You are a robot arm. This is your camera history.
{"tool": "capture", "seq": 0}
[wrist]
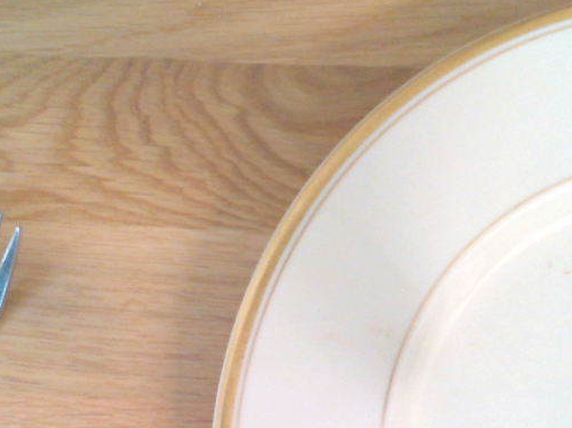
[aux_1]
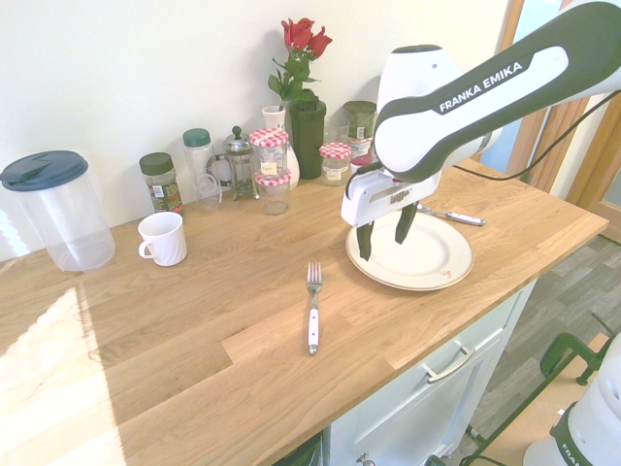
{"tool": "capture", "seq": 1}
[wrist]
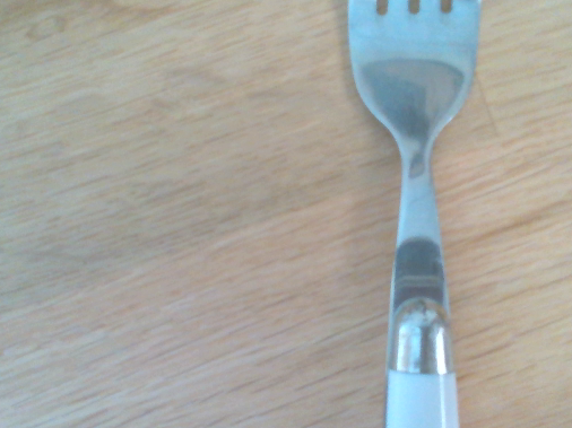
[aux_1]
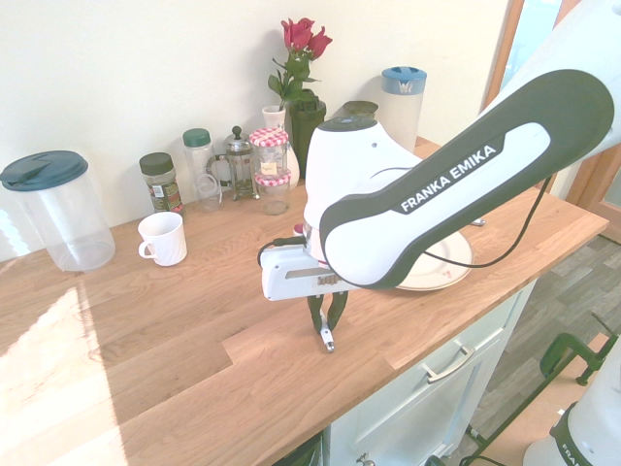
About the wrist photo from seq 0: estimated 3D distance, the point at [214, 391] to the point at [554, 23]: 138 mm
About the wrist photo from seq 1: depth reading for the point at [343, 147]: 151 mm
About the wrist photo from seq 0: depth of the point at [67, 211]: 203 mm
